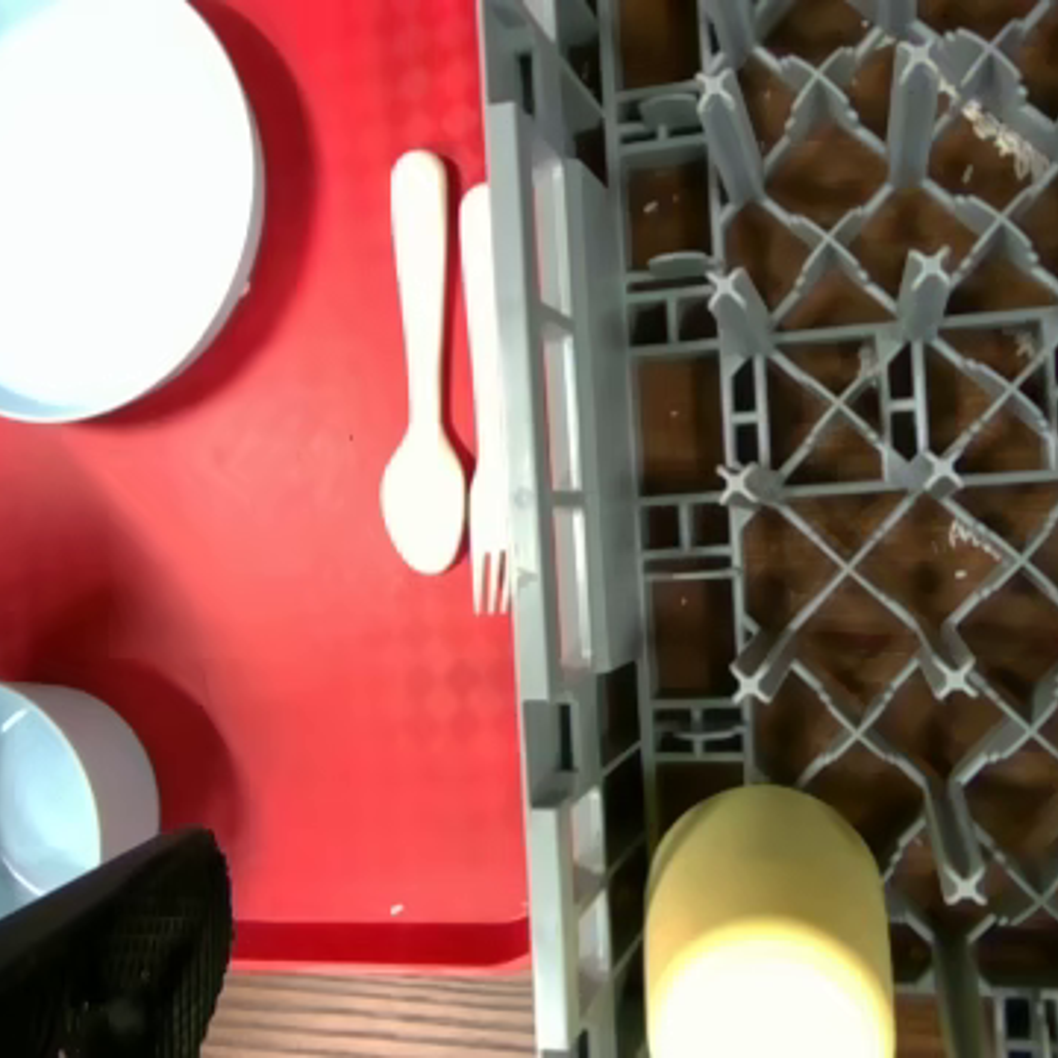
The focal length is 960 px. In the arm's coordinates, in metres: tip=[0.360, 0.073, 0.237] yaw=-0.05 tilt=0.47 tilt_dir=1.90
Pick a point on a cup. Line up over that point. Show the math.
Cup: pixel (4, 783)
Where the gripper would land: (792, 639)
Offset right in the image: about -0.338 m
Offset up in the image: about -0.076 m
Image right, in the arm's axes = (cos(yaw), sin(yaw)) = (cos(-0.05), sin(-0.05)) = (0.999, -0.050)
Image up, in the arm's axes = (-sin(yaw), cos(yaw)) = (0.050, 0.999)
Move = offset right * image right + offset up * image up = -0.338 * (0.999, -0.050) + (-0.076) * (0.050, 0.999) = (-0.341, -0.059) m
Target = tip + move = (0.360, 0.073) + (-0.341, -0.059) = (0.019, 0.014) m
Distance to move = sqrt((-0.341)^2 + (-0.059)^2) = 0.346 m
Already lined up (within 0.02 m)? 0.346 >= 0.02, so no
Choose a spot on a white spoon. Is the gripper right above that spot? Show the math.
White spoon: pixel (421, 486)
Where the gripper would land: (792, 639)
Offset right in the image: about -0.140 m
Offset up in the image: about 0.051 m
Image right, in the arm's axes = (cos(yaw), sin(yaw)) = (cos(-0.05), sin(-0.05)) = (0.999, -0.050)
Image up, in the arm's axes = (-sin(yaw), cos(yaw)) = (0.050, 0.999)
Move = offset right * image right + offset up * image up = -0.140 * (0.999, -0.050) + 0.051 * (0.050, 0.999) = (-0.137, 0.058) m
Target = tip + move = (0.360, 0.073) + (-0.137, 0.058) = (0.223, 0.131) m
Distance to move = sqrt((-0.137)^2 + 0.058^2) = 0.149 m
Lined up (within 0.02 m)? 0.149 >= 0.02, so no
